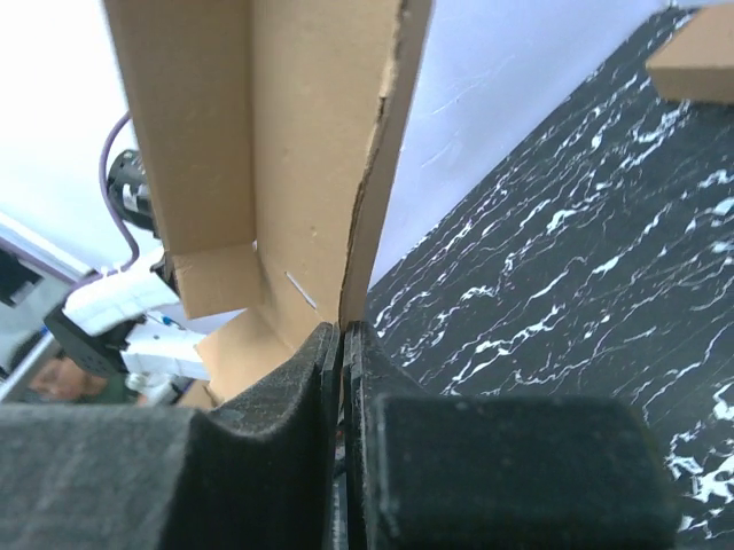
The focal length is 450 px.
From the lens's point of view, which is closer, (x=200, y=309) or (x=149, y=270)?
(x=200, y=309)

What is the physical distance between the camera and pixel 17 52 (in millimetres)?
624

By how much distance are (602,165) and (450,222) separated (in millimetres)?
280

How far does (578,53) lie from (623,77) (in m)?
0.130

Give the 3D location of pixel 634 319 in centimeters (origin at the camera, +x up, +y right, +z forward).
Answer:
(-3.6, 24.0, 40.3)

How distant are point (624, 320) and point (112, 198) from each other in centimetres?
49.4

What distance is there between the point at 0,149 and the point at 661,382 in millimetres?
940

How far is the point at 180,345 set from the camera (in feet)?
1.971

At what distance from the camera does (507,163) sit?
77.4 centimetres

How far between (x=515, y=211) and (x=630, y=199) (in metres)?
0.181

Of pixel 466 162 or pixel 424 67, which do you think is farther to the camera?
pixel 466 162

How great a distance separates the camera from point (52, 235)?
0.804 metres

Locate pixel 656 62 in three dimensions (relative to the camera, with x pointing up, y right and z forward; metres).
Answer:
(0.260, 0.346, 0.534)

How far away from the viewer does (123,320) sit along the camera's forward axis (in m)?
0.566

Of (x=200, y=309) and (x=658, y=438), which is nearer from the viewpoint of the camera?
(x=200, y=309)

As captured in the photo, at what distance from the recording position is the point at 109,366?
0.596m

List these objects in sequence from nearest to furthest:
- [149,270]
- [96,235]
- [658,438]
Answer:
[658,438]
[149,270]
[96,235]

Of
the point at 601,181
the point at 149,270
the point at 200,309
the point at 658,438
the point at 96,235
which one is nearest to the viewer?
the point at 200,309

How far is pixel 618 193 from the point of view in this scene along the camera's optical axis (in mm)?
519

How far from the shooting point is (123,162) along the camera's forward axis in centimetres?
42.2

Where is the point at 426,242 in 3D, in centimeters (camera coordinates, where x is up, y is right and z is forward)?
(6.7, 10.6, 82.6)

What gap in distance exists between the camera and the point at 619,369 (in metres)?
0.384

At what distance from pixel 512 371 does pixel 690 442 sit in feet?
0.597
